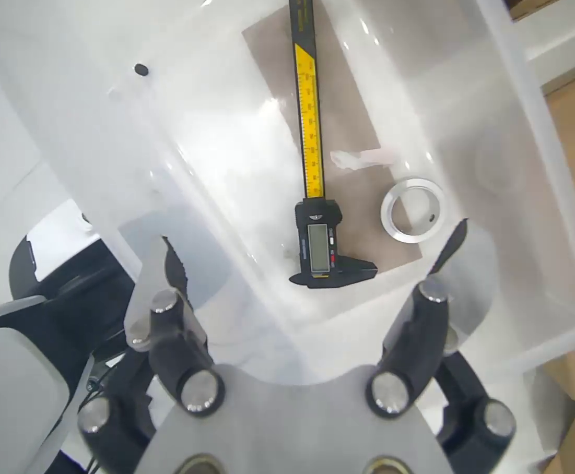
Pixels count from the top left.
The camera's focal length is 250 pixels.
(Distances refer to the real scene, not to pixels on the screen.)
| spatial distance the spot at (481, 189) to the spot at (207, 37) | 21.7 cm |
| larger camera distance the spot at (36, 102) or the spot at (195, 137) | the spot at (195, 137) |
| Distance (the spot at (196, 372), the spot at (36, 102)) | 15.2 cm |
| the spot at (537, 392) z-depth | 23.3 cm |
